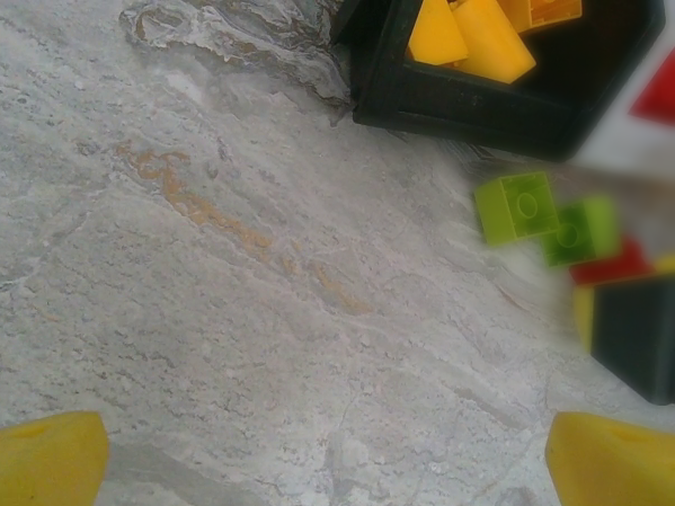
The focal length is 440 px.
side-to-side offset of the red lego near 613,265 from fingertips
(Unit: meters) Right by 0.150 meters.
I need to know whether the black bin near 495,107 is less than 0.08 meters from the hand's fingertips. No.
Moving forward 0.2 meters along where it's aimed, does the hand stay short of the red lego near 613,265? No.
